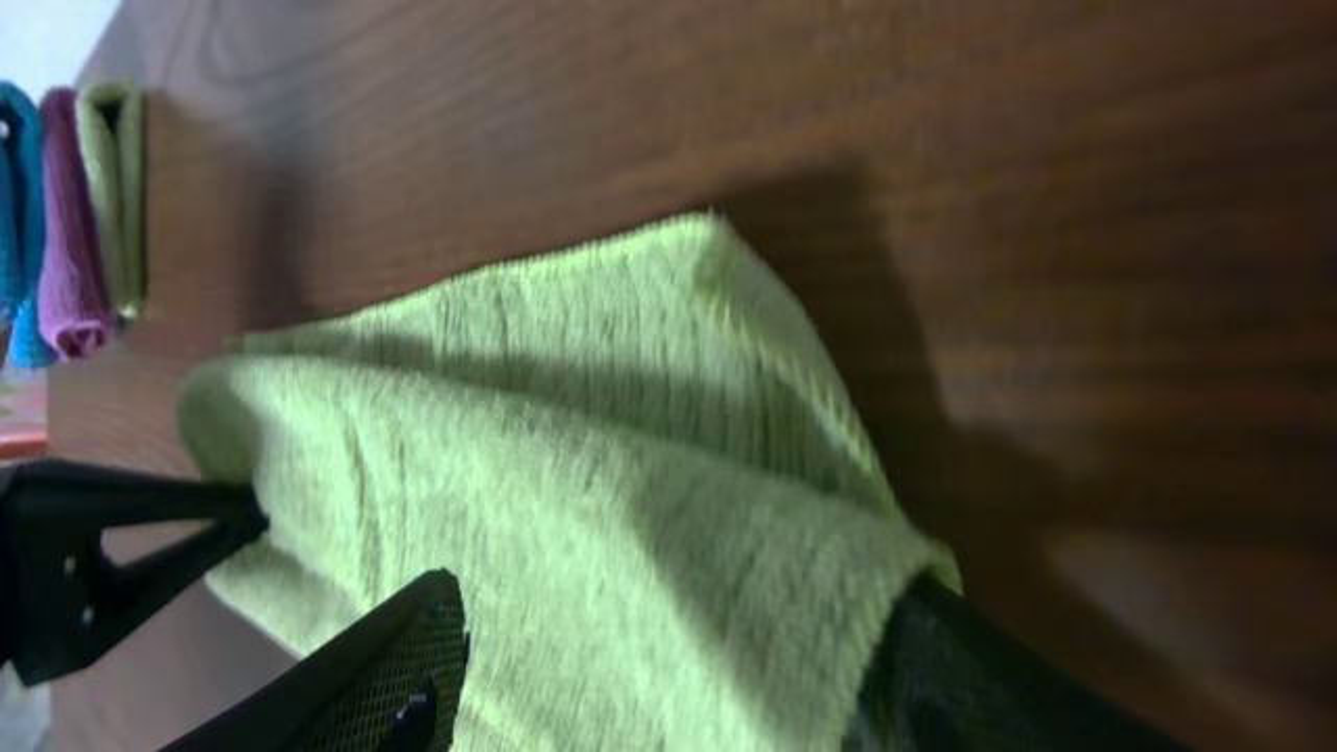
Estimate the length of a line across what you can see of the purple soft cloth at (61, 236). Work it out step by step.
Actual span ≈ 14.9 cm
Opposite edges: (44, 135), (83, 357)
Apparent span = √((83 − 44)² + (357 − 135)²) = 225 px
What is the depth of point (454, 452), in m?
0.16
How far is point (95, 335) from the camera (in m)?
0.47
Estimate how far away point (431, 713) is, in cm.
8.7
